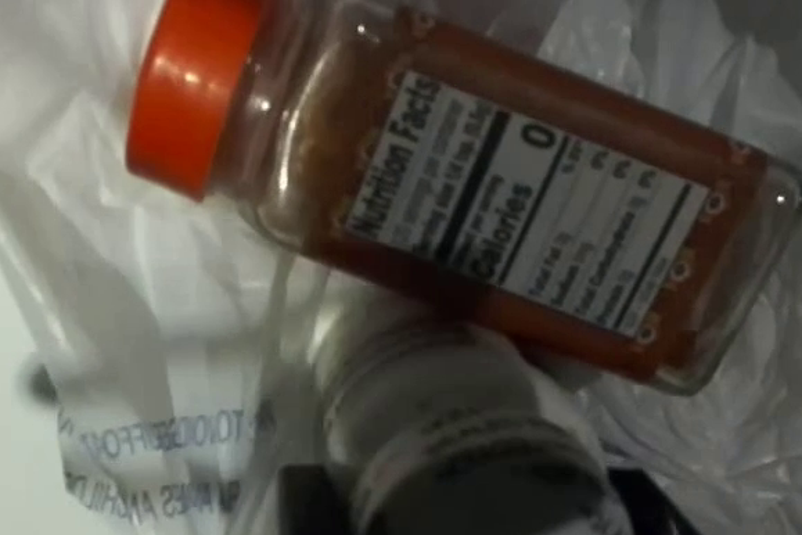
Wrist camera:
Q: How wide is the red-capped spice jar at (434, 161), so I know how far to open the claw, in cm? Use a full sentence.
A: The real-world width of the red-capped spice jar at (434, 161) is close to 4 centimeters.
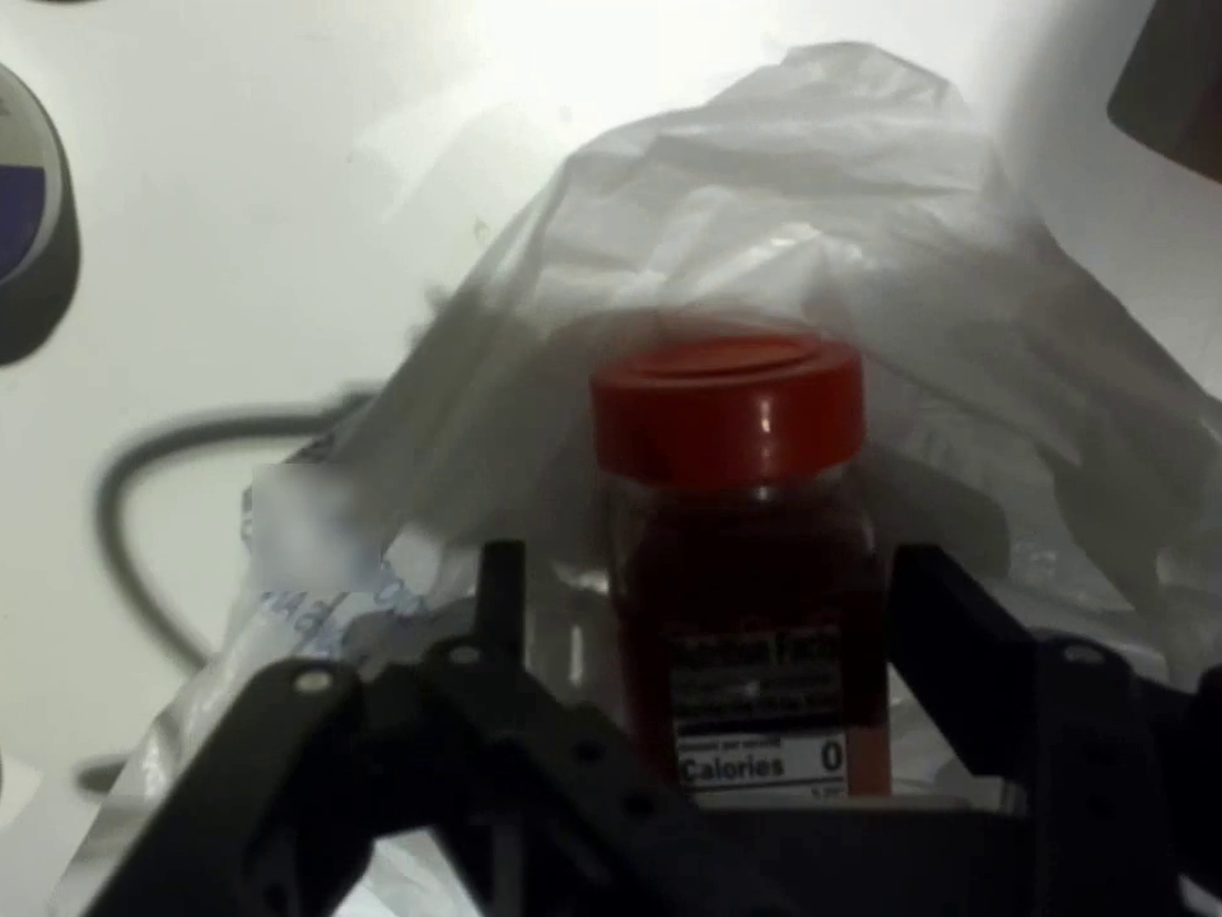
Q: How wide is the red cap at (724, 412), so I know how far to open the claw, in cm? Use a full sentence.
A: The real-world width of the red cap at (724, 412) is close to 4 centimeters.
